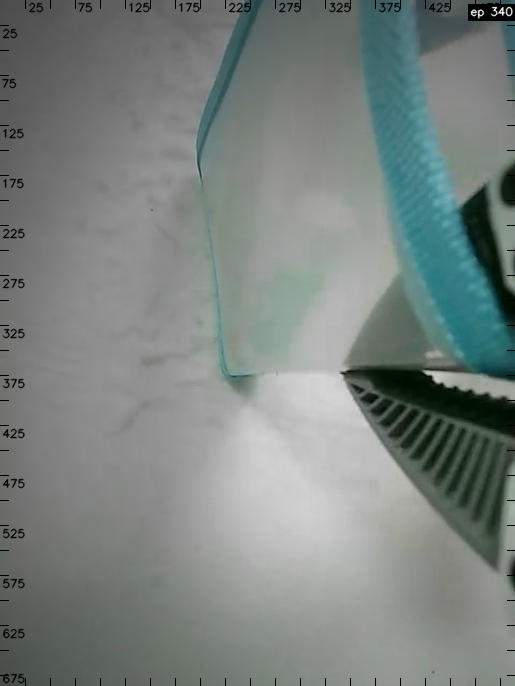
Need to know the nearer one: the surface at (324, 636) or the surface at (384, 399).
That would be the surface at (384, 399).

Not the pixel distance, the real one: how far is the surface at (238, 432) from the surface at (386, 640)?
About 14.3 centimetres.

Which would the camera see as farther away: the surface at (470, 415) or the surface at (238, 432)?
The surface at (238, 432) is the farther one.

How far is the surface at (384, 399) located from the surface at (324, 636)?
I get 21.4 centimetres.

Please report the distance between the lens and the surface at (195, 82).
Approximately 26.6 centimetres.

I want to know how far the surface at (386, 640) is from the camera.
Looks like 27.1 centimetres.

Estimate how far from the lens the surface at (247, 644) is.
That's 26.8 centimetres.

